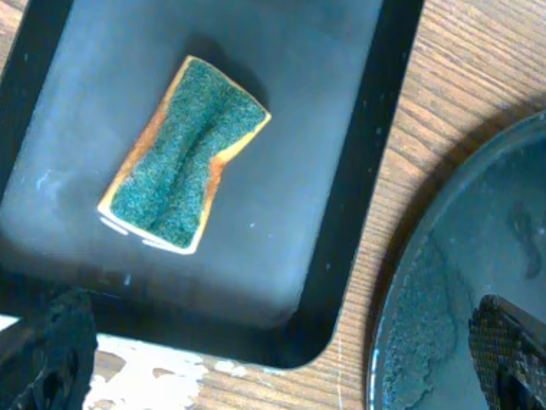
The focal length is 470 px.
The forward offset of the sponge located at [211, 117] from the gripper's fingertips along the approach axis is 0.15 metres.
Horizontally, the sponge located at [211, 117] is offset from the gripper to the left.
